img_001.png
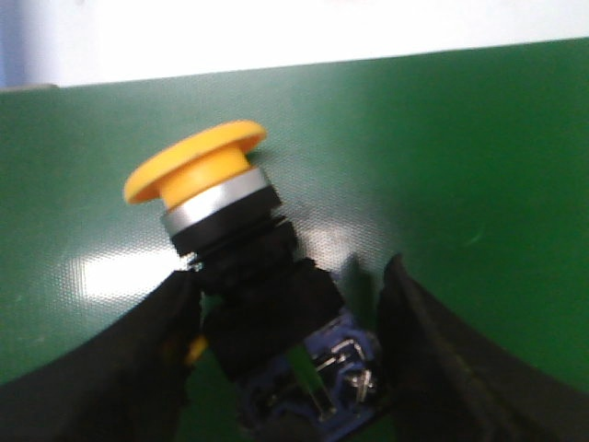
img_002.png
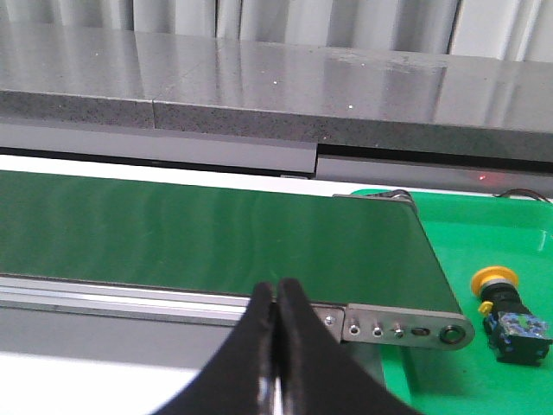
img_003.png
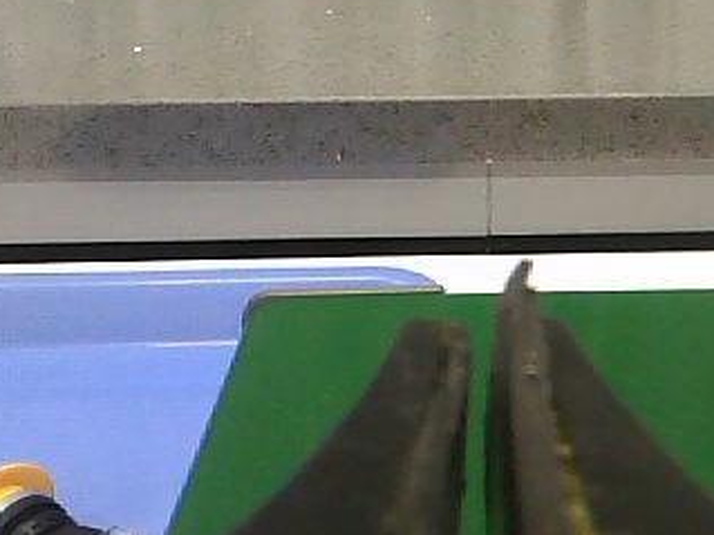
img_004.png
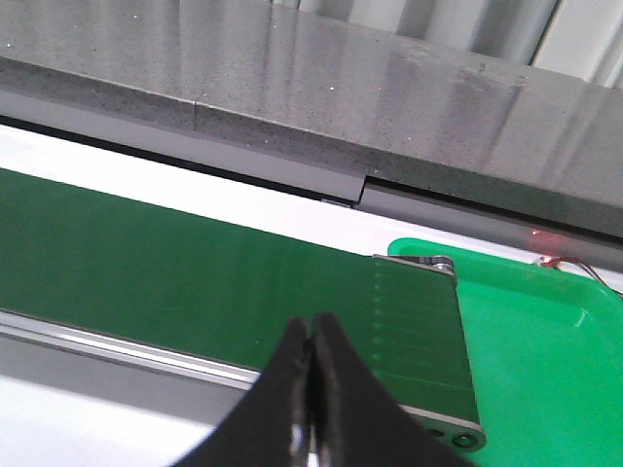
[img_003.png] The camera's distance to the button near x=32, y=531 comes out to 15.3 inches.
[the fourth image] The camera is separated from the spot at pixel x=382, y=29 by 41.5 inches.
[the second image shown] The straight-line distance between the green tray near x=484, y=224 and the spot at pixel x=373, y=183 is 6.0 inches.
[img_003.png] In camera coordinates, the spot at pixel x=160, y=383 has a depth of 20.6 inches.
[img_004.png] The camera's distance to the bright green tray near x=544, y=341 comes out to 19.1 inches.
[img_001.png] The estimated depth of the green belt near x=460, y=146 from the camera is 6.1 inches.
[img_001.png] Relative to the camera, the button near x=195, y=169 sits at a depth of 4.3 inches.
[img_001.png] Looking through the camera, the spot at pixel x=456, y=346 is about 3.2 inches away.
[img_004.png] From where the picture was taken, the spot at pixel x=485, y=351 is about 18.0 inches away.
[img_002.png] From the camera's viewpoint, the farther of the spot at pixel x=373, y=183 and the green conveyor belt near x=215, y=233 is the spot at pixel x=373, y=183.
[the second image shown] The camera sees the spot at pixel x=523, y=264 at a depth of 17.4 inches.
